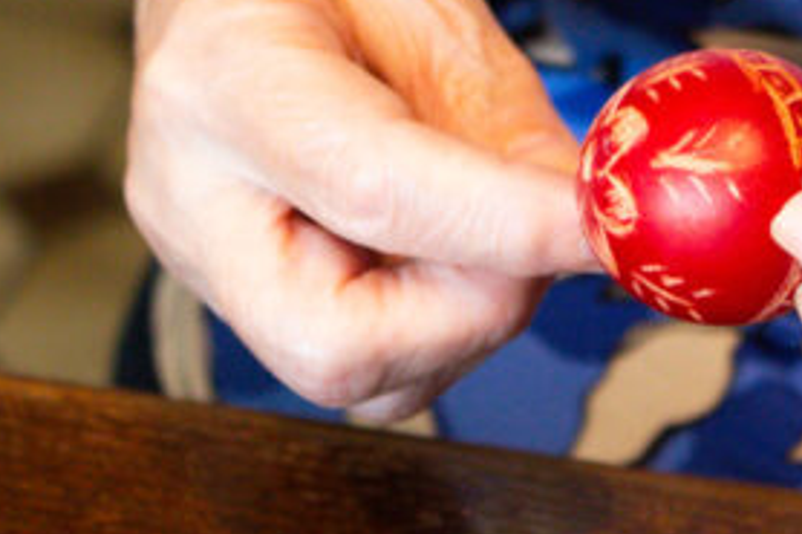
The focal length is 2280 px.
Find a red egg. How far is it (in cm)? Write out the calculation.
Location: (708, 180)
Edge pixels: (636, 295), (783, 62)
Size in pixels = √((783 - 636)² + (295 - 62)²) = 275 px
Physical size ≈ 4.5 cm
Distance = focal length × physical size / size in pixels = 2280 × 4.5 / 275 = 37.3 cm
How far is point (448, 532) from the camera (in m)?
0.374
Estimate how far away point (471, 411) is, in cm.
48.3
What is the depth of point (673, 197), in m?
0.369
